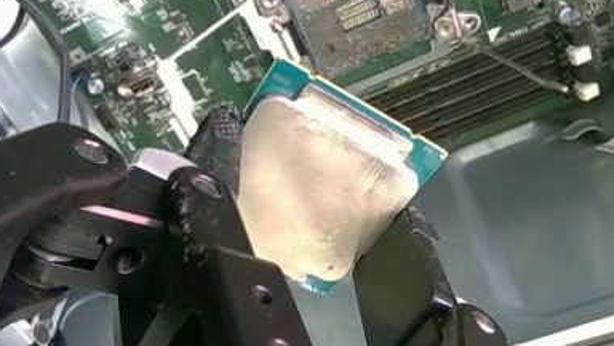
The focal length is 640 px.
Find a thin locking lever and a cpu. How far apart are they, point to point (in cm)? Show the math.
Thin locking lever: pixel (539, 79), depth ≈ 31.0 cm
Cpu: pixel (330, 194), depth ≈ 14.4 cm
Difference in the image plane ≈ 13.6 cm
Depth difference = 31.0 - 14.4 = 16.6 cm
Distance = √(difference in the image plane² + depth difference²) = √(13.6² + 16.6²) = 21.5 cm
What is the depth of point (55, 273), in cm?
10.4
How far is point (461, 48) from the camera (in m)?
0.306
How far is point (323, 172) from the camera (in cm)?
14.2
